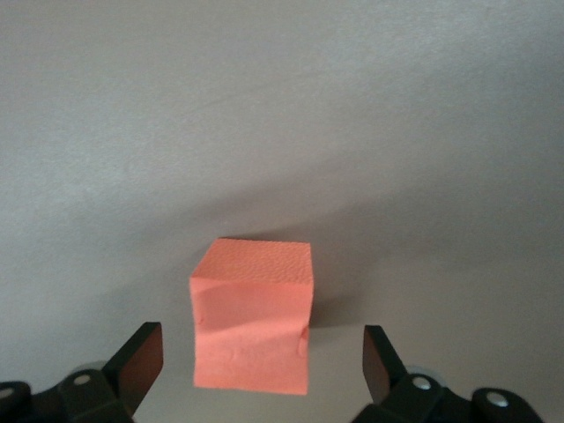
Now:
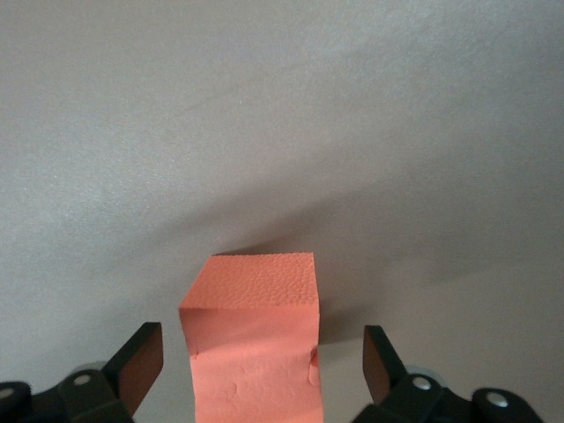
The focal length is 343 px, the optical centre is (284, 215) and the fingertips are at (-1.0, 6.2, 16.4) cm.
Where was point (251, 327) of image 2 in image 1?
[252, 300]
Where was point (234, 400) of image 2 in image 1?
[231, 364]
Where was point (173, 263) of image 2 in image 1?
[181, 241]
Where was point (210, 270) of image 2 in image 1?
[217, 250]
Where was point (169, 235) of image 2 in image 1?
[181, 216]
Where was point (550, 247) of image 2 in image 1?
[520, 256]
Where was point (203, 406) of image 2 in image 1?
[202, 368]
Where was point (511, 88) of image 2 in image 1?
[498, 113]
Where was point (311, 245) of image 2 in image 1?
[309, 237]
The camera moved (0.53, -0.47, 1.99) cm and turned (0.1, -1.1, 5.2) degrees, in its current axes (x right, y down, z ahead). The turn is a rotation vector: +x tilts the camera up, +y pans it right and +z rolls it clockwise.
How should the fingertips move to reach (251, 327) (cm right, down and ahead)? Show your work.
Match in image 1: (252, 300)
Lens distortion: small
With the camera's turn undone = (252, 300) rotated by (-0.1, 1.1, -5.2) degrees = (266, 303)
Disparity in y = 303 − 327 = -24 px
Pixels from centre = 303 − 215 = 88 px
Depth = (focal length × move down − pixels from centre × move ahead) / disparity = (343 × (-0.47) − 88 × 1.99) / (-24) = (-161.21 − 175.12) / (-24) = -336.33 / (-24) = 14.0 cm
Right of the camera = (x − centre x) × depth / focal length = (251 − 284) × 14.0 / 343 = -1.3 cm
Down from the camera = (y − centre y) × depth / focal length = (327 − 215) × 14.0 / 343 = 4.6 cm
From the fingertips = (right, down, depth) − fingertips = (-1.3, 4.6, 14.0) − (-1.0, 6.2, 16.4) = (-0.3, -1.6, -2.4) cm
Would the fingertips close on that exact spot? no
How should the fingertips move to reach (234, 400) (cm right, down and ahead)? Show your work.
Match in image 1: (231, 364)
Lens distortion: small
With the camera's turn undone = (231, 364) rotated by (-0.1, 1.1, -5.2) degrees = (251, 368)
Disparity in y = 368 − 400 = -32 px
Pixels from centre = 368 − 215 = 153 px
Depth = (focal length × move down − pixels from centre × move ahead) / disparity = (343 × (-0.47) − 153 × 1.99) / (-32) = (-161.21 − 304.47) / (-32) = -465.68 / (-32) = 14.6 cm
Right of the camera = (x − centre x) × depth / focal length = (234 − 284) × 14.6 / 343 = -2.1 cm
Down from the camera = (y − centre y) × depth / focal length = (400 − 215) × 14.6 / 343 = 7.9 cm
From the fingertips = (right, down, depth) − fingertips = (-2.1, 7.9, 14.6) − (-1.0, 6.2, 16.4) = (-1.1, 1.7, -1.8) cm
Would the fingertips close on that exact spot? maybe
